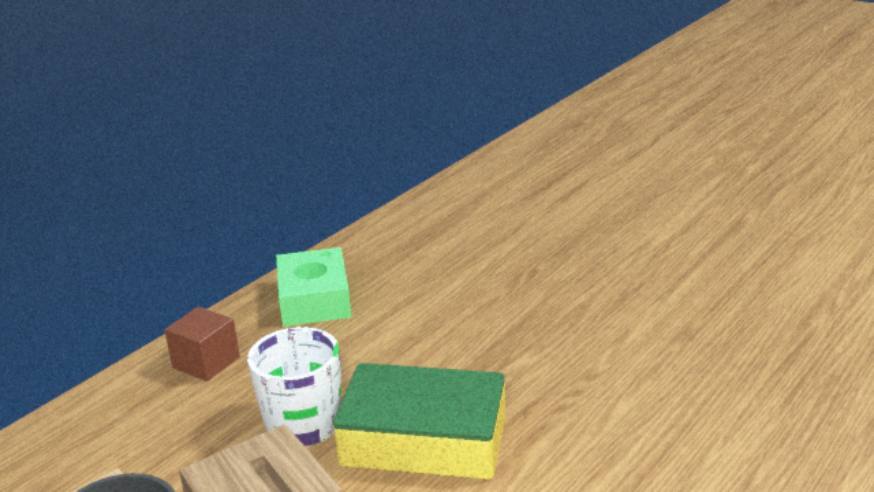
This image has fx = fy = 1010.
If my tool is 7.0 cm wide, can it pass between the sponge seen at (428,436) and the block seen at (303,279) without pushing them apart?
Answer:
yes
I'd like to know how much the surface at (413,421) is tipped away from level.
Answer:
about 1°
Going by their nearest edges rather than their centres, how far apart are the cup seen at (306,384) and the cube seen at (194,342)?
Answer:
about 6.7 cm
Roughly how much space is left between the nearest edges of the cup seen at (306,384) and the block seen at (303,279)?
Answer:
about 10.2 cm
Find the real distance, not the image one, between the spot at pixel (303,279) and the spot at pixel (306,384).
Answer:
about 19.0 cm
